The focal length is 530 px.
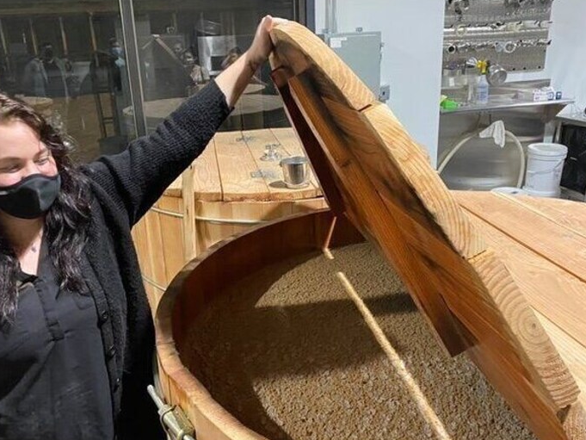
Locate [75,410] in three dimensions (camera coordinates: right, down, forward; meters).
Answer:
(-0.54, 0.47, 1.29)

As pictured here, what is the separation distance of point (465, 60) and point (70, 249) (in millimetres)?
4675

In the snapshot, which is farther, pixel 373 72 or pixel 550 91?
pixel 550 91

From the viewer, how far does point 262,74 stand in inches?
140

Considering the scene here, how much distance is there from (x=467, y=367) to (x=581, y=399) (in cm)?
26

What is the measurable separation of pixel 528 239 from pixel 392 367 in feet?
1.72

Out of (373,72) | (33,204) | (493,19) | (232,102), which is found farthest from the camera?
(493,19)

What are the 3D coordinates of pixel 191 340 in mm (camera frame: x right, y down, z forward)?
(-226, 268, 1176)

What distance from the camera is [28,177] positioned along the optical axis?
45.1 inches

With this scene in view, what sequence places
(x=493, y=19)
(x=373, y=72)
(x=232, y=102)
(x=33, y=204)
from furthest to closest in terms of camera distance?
(x=493, y=19), (x=373, y=72), (x=232, y=102), (x=33, y=204)

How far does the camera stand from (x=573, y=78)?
552 cm

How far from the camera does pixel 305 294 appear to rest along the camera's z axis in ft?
4.47

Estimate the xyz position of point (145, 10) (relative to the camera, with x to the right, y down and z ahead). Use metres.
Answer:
(-0.97, -1.38, 3.48)

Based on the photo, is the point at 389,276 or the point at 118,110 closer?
the point at 389,276

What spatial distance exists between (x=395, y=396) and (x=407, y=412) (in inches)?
1.9

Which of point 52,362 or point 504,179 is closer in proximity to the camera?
point 52,362

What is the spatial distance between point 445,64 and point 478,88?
0.38 metres

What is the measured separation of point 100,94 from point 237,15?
110 cm

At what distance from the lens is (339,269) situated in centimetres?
149

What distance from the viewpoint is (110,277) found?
1.31m

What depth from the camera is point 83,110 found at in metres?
3.72

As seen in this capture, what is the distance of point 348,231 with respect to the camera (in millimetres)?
1622

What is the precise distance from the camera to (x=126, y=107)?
3695mm
